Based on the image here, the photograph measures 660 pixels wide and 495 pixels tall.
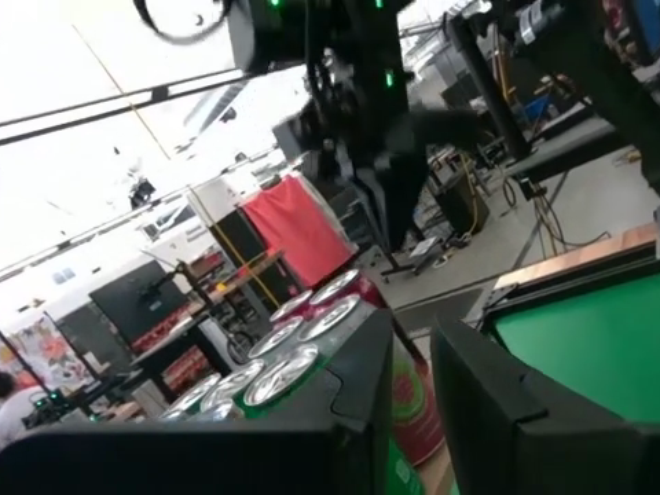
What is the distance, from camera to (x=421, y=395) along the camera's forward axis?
312 millimetres

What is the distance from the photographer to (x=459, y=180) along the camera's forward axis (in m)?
4.532

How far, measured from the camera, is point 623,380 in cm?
45.5

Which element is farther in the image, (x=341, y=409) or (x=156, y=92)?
(x=156, y=92)

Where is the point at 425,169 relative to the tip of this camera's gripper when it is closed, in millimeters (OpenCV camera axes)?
(57, -82, 243)

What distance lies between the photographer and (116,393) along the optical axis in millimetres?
3043

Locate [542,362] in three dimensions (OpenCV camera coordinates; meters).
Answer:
(0.289, 0.156, 0.577)

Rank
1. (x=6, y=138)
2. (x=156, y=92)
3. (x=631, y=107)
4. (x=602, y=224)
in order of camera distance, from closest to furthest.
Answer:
(x=631, y=107), (x=6, y=138), (x=602, y=224), (x=156, y=92)

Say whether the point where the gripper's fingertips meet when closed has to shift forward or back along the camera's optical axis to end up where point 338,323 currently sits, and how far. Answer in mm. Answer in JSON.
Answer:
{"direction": "forward", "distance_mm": 194}

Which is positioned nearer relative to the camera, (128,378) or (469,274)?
(128,378)

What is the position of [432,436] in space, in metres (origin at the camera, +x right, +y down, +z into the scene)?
(0.073, 0.134, 0.308)

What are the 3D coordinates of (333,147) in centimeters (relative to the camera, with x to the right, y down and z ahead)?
(0.4, -8.4, 37.8)

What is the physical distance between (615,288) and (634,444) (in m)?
0.709

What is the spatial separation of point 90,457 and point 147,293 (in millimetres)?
3498

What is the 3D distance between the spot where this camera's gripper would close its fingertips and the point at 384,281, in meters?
4.861

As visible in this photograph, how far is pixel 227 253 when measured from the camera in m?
5.069

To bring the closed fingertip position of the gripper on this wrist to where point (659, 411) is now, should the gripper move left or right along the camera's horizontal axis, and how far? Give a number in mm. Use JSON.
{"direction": "right", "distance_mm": 294}

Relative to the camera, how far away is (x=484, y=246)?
12.622 ft

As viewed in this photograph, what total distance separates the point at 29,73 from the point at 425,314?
9.816 ft

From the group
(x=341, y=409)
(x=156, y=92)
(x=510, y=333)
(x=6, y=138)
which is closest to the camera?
(x=341, y=409)

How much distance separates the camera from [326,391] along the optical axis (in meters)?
0.066

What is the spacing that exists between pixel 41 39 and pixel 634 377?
11.386ft

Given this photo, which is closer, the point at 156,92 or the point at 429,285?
the point at 156,92

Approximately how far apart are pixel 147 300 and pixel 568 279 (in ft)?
10.057

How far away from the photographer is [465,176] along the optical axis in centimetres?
458.6

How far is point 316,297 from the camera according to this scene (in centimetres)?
41.9

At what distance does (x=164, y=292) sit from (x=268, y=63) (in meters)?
3.330
